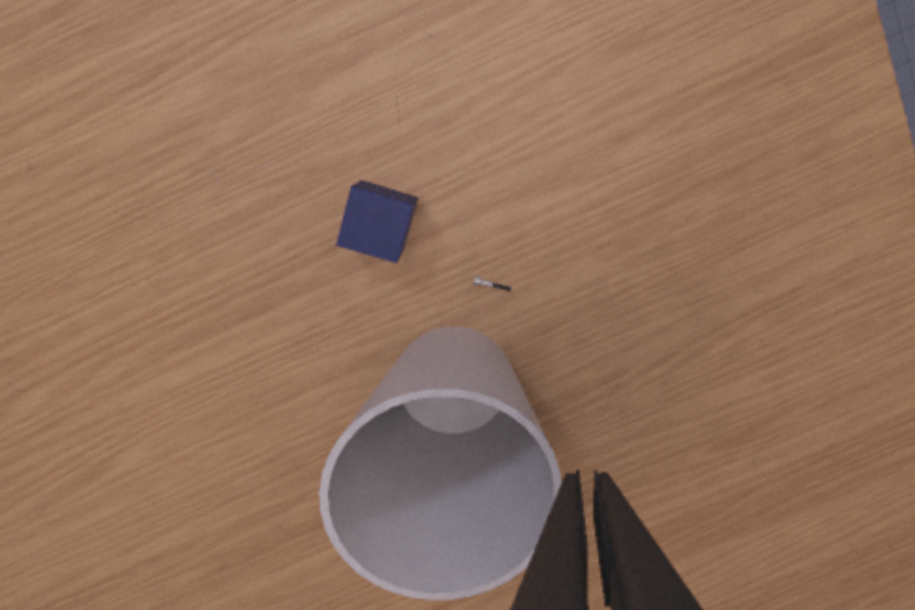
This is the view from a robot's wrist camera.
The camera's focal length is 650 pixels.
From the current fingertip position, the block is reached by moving 0.09 m left, 0.05 m up and 0.15 m forward.
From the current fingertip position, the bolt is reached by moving 0.04 m left, 0.02 m up and 0.18 m forward.
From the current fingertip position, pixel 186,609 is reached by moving 0.22 m left, 0.17 m down and 0.18 m forward.
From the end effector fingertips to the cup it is 0.18 m.
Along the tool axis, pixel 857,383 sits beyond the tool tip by 0.21 m.
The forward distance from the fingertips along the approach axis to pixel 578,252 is 0.19 m.
